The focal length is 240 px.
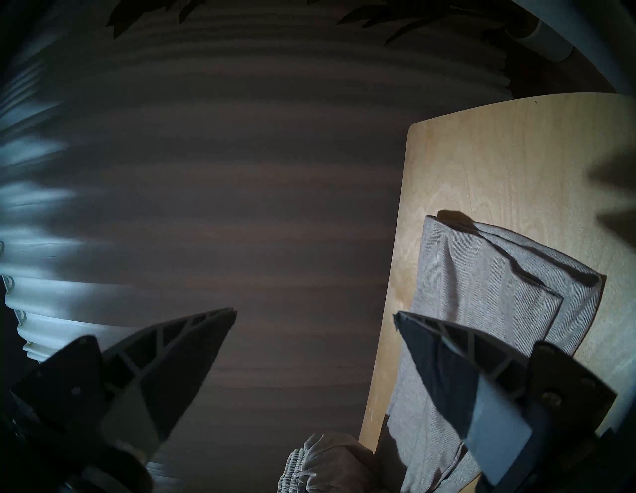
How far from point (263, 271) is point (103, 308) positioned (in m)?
0.818

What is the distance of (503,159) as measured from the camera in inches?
8.95

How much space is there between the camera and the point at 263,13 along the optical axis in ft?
2.310

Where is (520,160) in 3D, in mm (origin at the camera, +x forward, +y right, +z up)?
(206, 203, 82)

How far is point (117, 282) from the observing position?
3.197 ft

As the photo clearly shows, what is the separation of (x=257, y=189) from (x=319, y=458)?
32.43 inches

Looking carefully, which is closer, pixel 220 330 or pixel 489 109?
pixel 220 330

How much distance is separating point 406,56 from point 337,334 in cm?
122.1

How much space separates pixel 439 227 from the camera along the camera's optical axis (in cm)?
29.9

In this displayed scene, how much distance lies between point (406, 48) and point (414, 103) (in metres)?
0.205

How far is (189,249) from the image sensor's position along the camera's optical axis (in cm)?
95.8

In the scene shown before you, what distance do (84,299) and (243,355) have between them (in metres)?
0.837

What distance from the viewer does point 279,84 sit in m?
0.794

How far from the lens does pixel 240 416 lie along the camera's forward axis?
1311mm

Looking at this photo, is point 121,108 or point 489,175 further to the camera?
point 121,108

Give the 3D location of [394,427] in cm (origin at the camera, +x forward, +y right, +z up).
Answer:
(43.6, 16.1, -36.8)

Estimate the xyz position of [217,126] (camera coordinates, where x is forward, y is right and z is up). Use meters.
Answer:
(0.820, -0.347, 0.421)

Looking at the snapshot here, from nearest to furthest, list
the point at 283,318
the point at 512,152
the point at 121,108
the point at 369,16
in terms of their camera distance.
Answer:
the point at 512,152 < the point at 369,16 < the point at 121,108 < the point at 283,318

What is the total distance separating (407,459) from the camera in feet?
1.201

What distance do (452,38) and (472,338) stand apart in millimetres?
1197

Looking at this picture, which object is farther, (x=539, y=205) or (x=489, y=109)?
(x=489, y=109)

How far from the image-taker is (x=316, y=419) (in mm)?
1372

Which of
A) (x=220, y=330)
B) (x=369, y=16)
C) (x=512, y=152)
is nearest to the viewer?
(x=220, y=330)
